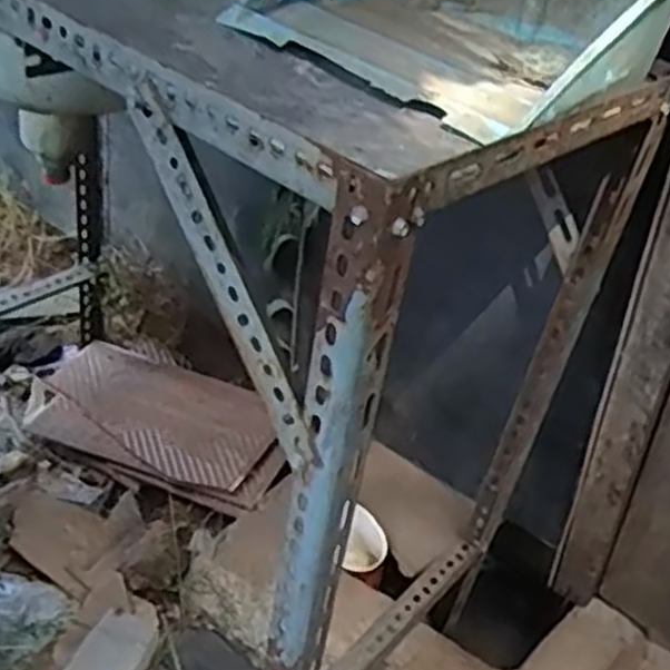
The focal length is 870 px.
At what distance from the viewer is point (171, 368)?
1.494 m

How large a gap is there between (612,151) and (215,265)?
0.428 metres

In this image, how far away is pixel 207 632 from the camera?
3.674 feet

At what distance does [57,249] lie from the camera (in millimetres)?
1753

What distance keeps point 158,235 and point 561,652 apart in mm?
894

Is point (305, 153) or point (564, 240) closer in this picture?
point (305, 153)

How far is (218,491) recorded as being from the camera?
4.087 feet

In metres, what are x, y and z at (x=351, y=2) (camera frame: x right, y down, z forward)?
(0.016, -0.316, 0.842)

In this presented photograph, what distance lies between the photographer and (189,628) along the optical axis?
1122mm

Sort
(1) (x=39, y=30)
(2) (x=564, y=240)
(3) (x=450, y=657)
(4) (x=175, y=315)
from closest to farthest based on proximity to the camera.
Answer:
(1) (x=39, y=30) < (2) (x=564, y=240) < (3) (x=450, y=657) < (4) (x=175, y=315)

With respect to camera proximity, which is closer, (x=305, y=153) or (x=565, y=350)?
(x=305, y=153)

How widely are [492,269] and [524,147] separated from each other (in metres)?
0.496

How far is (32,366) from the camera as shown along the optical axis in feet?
5.028

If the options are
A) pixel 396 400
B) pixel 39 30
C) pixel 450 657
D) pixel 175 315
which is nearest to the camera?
pixel 39 30

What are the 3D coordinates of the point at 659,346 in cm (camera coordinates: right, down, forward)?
(31.6, 1.2, 83.5)

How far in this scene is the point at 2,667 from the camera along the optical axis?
103.6 centimetres

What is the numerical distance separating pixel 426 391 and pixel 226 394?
383mm

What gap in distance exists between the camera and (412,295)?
42.85 inches

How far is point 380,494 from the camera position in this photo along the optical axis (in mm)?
1165

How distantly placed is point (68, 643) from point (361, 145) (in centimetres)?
79.9

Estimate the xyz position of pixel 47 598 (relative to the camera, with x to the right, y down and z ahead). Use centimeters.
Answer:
(-36.0, 33.1, 109.2)

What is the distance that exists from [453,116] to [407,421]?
663 mm
